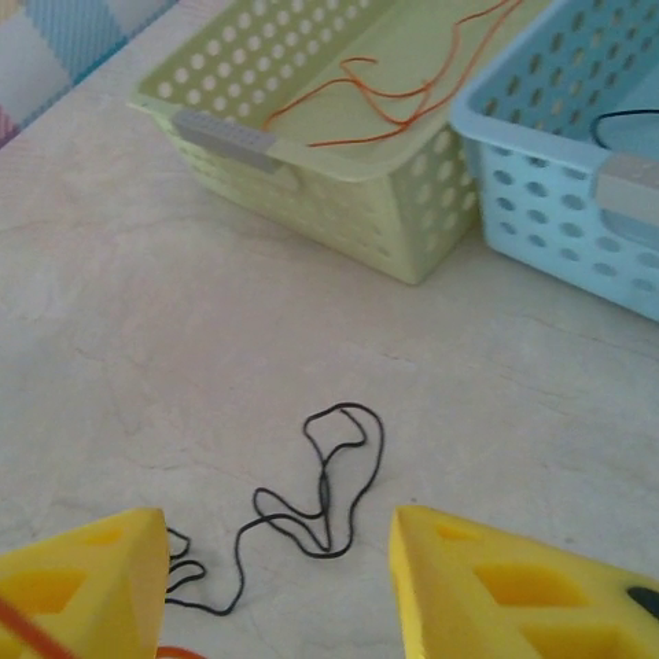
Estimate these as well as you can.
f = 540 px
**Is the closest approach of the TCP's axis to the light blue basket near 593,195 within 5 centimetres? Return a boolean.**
false

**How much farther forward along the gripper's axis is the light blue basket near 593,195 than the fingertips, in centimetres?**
10.5

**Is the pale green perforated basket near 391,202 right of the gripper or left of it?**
right

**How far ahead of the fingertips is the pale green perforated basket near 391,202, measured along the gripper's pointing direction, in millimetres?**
150

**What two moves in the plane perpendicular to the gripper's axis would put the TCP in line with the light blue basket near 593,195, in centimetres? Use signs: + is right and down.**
10.2, -3.6

